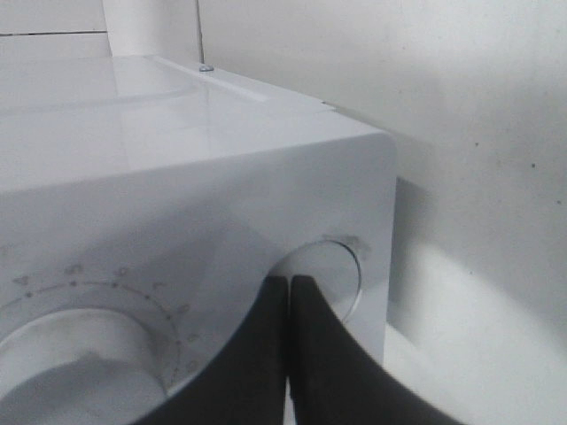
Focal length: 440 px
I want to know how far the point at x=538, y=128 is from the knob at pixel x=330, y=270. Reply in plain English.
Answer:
In the real scene, the point at x=538, y=128 and the knob at pixel x=330, y=270 are separated by 6.3 centimeters, point to point.
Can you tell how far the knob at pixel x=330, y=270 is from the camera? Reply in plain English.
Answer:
As far as I can tell, the knob at pixel x=330, y=270 is 12.5 centimeters from the camera.
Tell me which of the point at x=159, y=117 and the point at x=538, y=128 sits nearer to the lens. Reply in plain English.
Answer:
Checking the point at x=159, y=117 against the point at x=538, y=128, the one with less depth is the point at x=538, y=128.
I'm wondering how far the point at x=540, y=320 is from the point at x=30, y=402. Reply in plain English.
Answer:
The vector from the point at x=30, y=402 to the point at x=540, y=320 has a length of 11.7 centimeters.
